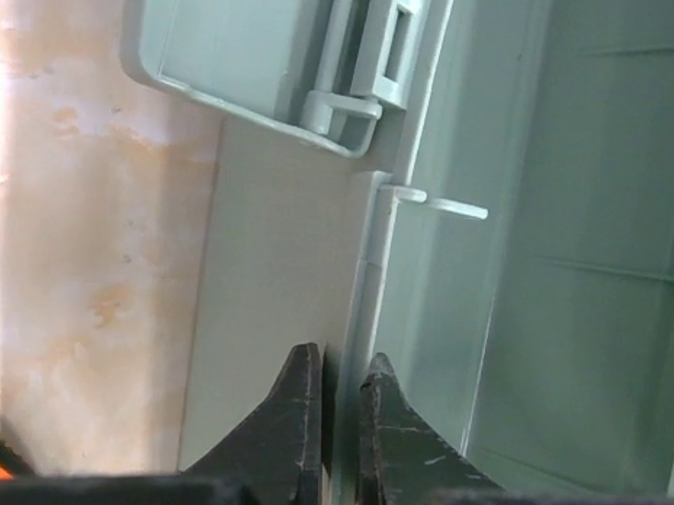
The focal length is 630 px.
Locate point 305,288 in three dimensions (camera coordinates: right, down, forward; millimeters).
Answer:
(-8, 10, 169)

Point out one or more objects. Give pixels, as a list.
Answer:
- toolbox [586,228]

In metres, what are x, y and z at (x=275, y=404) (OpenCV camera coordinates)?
(-0.010, 0.025, 0.103)

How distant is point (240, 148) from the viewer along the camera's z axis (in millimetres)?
201

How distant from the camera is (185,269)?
0.222 m

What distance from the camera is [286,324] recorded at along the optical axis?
0.176 m

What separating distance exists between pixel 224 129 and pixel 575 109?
13.1 cm

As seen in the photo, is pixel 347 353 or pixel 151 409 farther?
pixel 151 409

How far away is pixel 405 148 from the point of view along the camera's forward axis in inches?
5.22

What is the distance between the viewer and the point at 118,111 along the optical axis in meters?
0.197

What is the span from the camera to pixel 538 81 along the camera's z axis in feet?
0.810

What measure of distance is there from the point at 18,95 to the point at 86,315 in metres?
0.068

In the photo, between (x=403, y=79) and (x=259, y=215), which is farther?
(x=259, y=215)

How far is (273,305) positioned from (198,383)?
2.26 inches

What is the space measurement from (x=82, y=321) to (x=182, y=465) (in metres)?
0.069

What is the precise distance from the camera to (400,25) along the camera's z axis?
13.1 cm

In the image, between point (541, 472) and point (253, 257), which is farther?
point (541, 472)

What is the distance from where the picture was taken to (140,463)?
0.719ft
